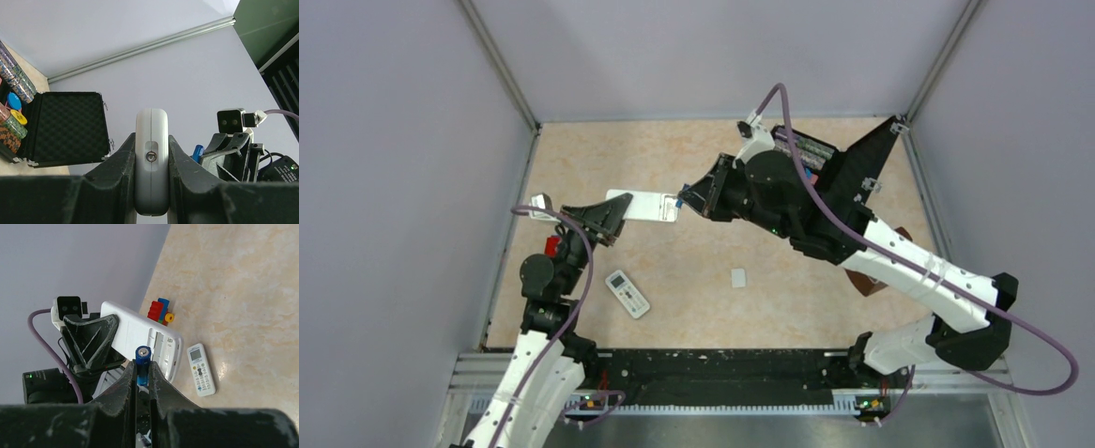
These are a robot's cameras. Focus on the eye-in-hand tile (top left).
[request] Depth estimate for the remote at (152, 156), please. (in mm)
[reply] 103mm
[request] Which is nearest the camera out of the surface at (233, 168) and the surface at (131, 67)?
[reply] The surface at (233, 168)
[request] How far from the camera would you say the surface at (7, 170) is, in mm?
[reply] 497mm
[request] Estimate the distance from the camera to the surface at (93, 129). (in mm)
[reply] 657mm
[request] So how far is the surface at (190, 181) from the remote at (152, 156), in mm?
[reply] 30mm
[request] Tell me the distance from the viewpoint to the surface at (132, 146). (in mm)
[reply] 119mm
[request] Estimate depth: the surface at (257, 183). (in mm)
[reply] 35mm
